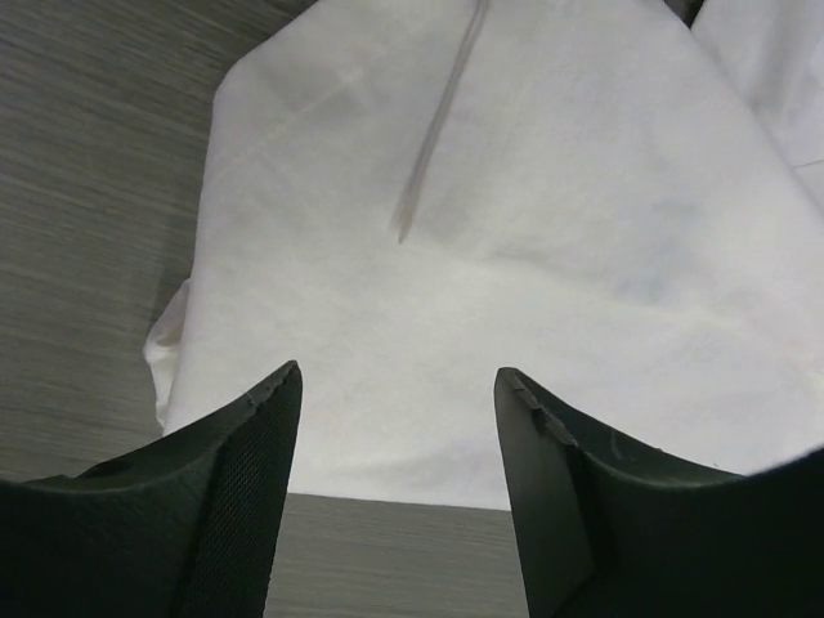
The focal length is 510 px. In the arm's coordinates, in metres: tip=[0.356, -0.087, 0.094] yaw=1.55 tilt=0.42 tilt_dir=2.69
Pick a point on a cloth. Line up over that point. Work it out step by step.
Cloth: at (613, 241)
Spot straight below the gripper: (368, 264)
Gap right in the picture: about 0.114 m
Gap up in the picture: about 0.004 m
Picture right, in the arm's axes = (cos(yaw), sin(yaw)) = (cos(1.55), sin(1.55)) = (0.021, 1.000)
Picture up, in the arm's axes = (-sin(yaw), cos(yaw)) = (-1.000, 0.021)
Move = gap right * picture right + gap up * picture up = 0.114 * (0.021, 1.000) + 0.004 * (-1.000, 0.021) = (-0.002, 0.114) m
Goal = tip + move = (0.356, -0.087) + (-0.002, 0.114) = (0.354, 0.027) m
Length of the move = sqrt((-0.002)^2 + 0.114^2) = 0.114 m
Lined up before moving (within 0.02 m)? 0.114 >= 0.02, so no
